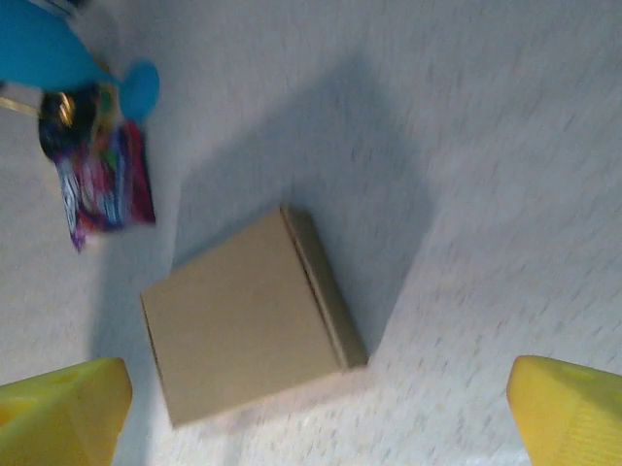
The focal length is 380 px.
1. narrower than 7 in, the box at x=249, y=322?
Yes.
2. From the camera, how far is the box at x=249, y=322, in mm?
318
